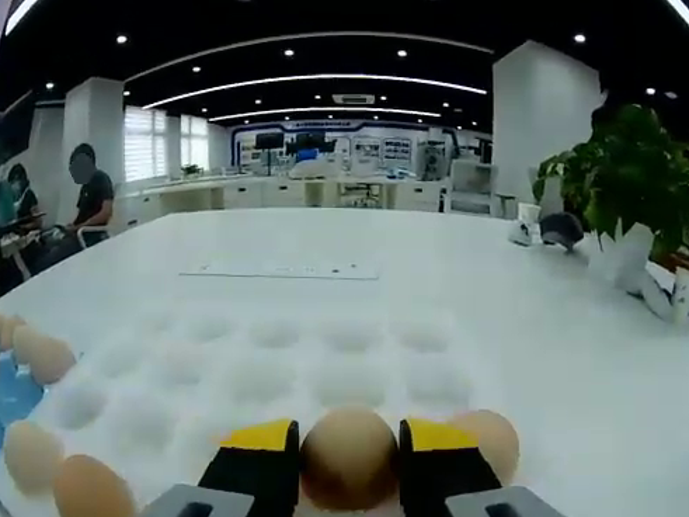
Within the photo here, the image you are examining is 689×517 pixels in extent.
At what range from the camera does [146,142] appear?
4635 millimetres

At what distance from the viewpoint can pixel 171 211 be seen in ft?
9.591

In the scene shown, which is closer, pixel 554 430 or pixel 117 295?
pixel 554 430

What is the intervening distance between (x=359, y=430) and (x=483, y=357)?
0.129 meters

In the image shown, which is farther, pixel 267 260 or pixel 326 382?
pixel 267 260

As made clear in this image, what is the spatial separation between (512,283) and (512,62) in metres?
3.754

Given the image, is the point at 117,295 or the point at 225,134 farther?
the point at 225,134

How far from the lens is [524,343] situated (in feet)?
0.776

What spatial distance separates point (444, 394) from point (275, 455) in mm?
106

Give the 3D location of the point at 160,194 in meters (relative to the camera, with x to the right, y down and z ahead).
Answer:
(-1.959, -0.723, 2.687)

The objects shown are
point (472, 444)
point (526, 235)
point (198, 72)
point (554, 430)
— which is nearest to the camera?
point (472, 444)

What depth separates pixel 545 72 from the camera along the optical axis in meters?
2.187

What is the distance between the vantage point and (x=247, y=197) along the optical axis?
102.39 inches

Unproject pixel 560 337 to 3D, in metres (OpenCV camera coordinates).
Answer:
(0.225, 0.077, 0.240)

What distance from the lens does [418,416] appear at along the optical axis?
0.421ft

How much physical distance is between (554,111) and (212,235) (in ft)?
11.265

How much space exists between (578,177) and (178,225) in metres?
0.980

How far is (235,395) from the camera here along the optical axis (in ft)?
0.458

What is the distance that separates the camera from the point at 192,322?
20.8 centimetres

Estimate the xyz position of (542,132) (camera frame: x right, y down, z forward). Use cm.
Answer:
(205.2, -137.5, 240.4)

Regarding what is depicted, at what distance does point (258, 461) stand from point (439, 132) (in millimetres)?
6287

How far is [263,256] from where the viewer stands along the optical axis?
1.551ft

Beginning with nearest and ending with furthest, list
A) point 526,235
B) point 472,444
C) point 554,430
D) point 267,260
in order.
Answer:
point 472,444 → point 554,430 → point 267,260 → point 526,235
